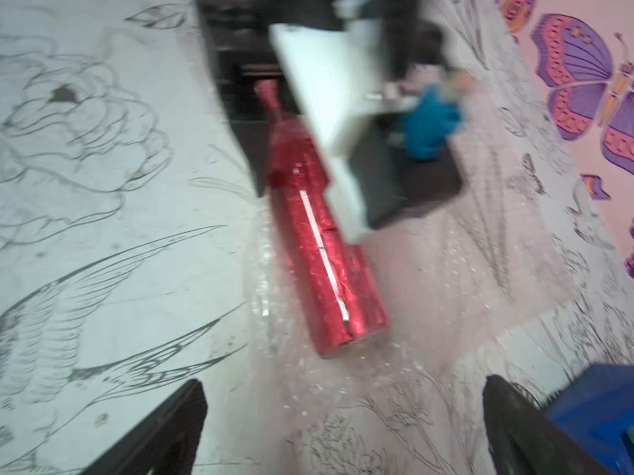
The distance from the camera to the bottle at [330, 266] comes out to 7.0 inches.
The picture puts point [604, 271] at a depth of 14.4 inches.
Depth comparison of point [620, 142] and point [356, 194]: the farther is point [620, 142].
